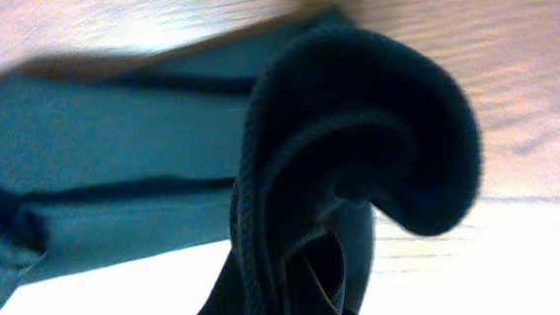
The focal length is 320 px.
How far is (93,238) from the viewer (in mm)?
205

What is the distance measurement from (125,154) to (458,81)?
0.658 feet

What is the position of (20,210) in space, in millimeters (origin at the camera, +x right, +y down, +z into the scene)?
(-159, 33, 189)

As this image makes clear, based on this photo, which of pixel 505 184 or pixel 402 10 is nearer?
pixel 402 10

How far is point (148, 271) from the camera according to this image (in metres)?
0.242

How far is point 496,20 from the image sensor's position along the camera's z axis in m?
0.174

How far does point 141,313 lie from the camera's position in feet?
0.858

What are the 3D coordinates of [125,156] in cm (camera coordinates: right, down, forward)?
(-9.3, -0.1, 18.9)

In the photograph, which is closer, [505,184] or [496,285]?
[505,184]

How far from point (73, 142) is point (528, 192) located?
0.300 metres

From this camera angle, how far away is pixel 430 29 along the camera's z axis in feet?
0.568

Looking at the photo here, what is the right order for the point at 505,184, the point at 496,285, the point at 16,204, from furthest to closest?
the point at 496,285
the point at 505,184
the point at 16,204

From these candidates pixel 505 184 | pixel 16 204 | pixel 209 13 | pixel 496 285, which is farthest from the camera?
pixel 496 285

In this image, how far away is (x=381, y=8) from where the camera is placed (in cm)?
16.6

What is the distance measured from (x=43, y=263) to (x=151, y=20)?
169 mm

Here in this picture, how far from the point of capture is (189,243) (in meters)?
0.225

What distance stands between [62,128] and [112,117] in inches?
1.17

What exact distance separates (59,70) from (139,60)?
44mm

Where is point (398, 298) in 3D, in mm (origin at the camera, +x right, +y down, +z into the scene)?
(99, 117, 274)

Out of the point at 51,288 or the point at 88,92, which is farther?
the point at 51,288

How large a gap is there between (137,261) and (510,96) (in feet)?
0.891

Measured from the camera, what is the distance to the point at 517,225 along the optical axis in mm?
244

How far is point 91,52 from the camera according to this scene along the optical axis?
0.165 m
